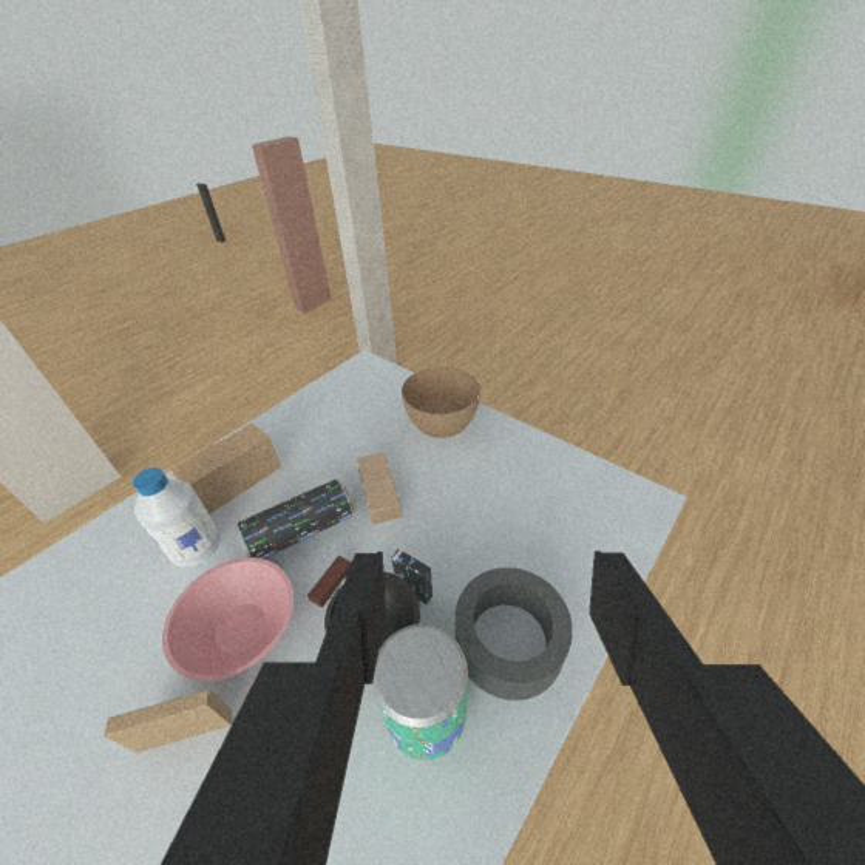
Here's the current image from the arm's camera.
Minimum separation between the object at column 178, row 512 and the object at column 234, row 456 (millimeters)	11
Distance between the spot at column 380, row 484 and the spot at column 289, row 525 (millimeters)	125
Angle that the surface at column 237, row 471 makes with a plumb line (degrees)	0
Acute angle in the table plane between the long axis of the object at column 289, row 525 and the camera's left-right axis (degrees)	31
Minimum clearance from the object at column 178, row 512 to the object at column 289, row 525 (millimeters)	32
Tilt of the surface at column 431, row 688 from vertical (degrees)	90
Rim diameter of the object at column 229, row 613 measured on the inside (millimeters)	118
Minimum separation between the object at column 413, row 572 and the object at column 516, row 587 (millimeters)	37
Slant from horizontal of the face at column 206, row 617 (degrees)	45
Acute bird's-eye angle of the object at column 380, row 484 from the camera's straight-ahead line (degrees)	15
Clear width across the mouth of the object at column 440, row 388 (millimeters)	117
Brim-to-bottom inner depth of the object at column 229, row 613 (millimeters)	35
